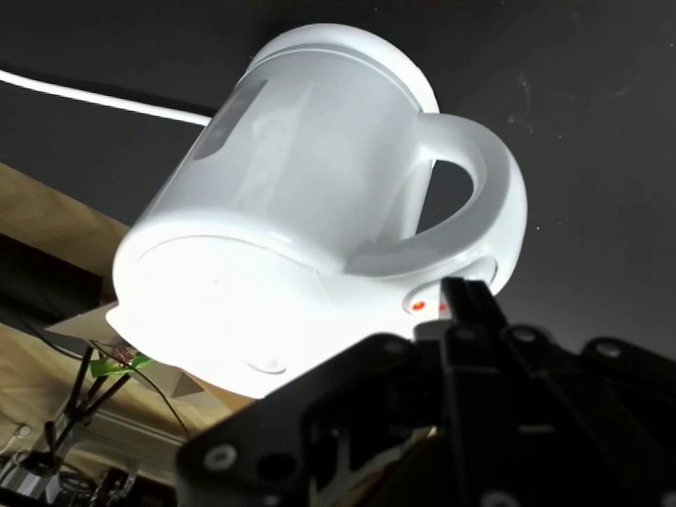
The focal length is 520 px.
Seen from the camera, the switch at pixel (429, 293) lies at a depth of 0.188 m.
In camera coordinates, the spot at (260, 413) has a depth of 0.098 m.
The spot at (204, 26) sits 0.328 m from the camera.
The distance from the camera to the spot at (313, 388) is 0.105 m.
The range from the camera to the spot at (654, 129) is 0.300 m.
